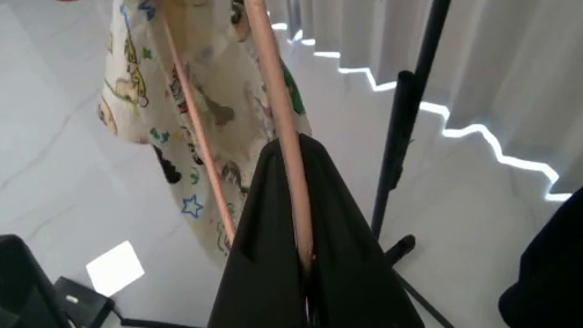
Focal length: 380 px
Along the camera's viewing axis, pixel (379,55) is 154 cm out.
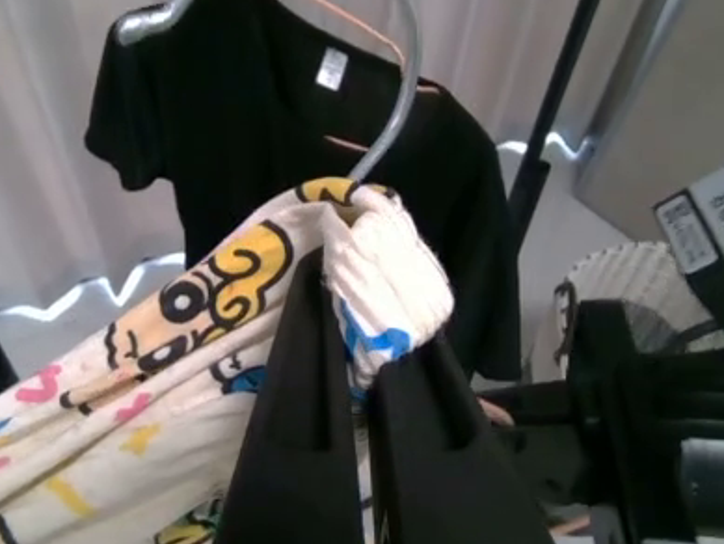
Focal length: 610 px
Along the camera's viewing axis, pixel (475,4) is 150 cm out.
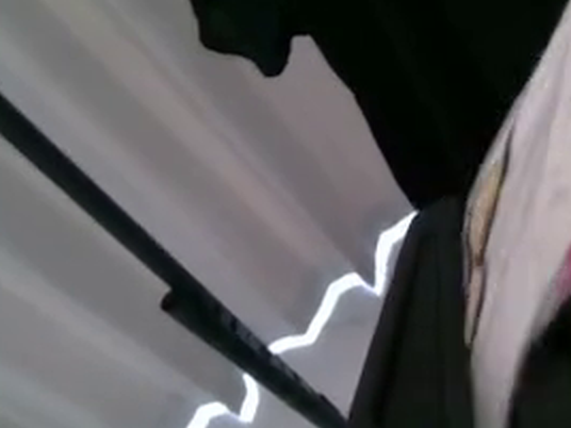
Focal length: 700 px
Along the camera's viewing axis, pixel (5,5) is 111 cm out.
